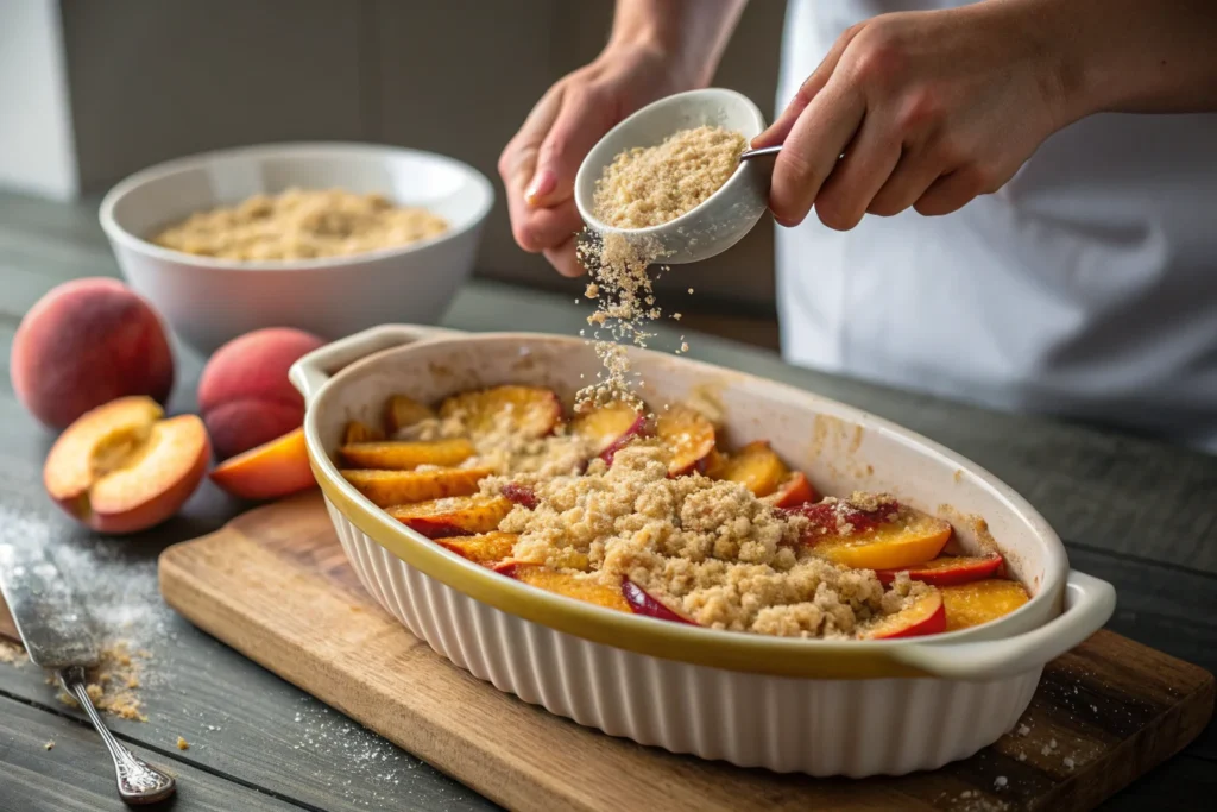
What's farther from the viewpoint: the whole peach at <88, 351> or the oval white baking dish at <687, 660>? The whole peach, I'd say.
Quick one: depth of pixel <706, 679> (centimetres)? Roughly 65.4 centimeters from the viewpoint.
Camera-to-pixel <1035, 13> range (centimetres)? Somewhere near 72.0 centimeters.
Give me the depth of pixel <612, 244>. Answer in centimetres. Approximately 75.0 centimeters.
